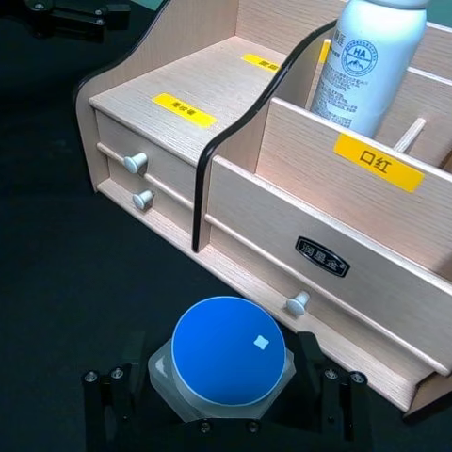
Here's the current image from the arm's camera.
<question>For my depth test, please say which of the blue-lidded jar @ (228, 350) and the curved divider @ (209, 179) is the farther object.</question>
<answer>the curved divider</answer>
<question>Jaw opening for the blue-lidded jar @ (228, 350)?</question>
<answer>5.5 cm</answer>
